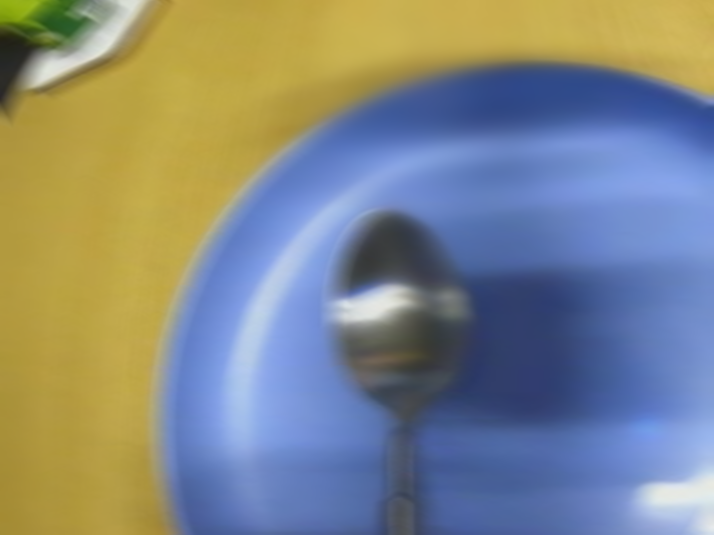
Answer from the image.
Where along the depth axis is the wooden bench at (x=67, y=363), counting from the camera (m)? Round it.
The wooden bench at (x=67, y=363) lies at roughly 0.22 meters from the camera.
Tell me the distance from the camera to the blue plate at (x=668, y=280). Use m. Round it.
The blue plate at (x=668, y=280) appears at a camera distance of 0.12 meters.
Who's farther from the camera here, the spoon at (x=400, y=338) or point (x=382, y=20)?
Between the spoon at (x=400, y=338) and point (x=382, y=20), the greater distance from the camera belongs to point (x=382, y=20).
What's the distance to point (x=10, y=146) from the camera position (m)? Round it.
The distance from the camera to point (x=10, y=146) is 0.36 meters.
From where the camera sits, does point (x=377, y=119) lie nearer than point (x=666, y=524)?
no
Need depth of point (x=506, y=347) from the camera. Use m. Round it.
From the viewpoint of this photo, point (x=506, y=347) is 0.14 meters away.
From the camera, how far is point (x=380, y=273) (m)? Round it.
Point (x=380, y=273) has a depth from the camera of 0.15 meters.
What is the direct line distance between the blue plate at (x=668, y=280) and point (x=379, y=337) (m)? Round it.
The distance separating the blue plate at (x=668, y=280) and point (x=379, y=337) is roughly 0.08 meters.
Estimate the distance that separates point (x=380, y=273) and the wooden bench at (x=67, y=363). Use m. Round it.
The actual distance between point (x=380, y=273) and the wooden bench at (x=67, y=363) is close to 0.16 meters.
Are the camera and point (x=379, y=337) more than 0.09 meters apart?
yes
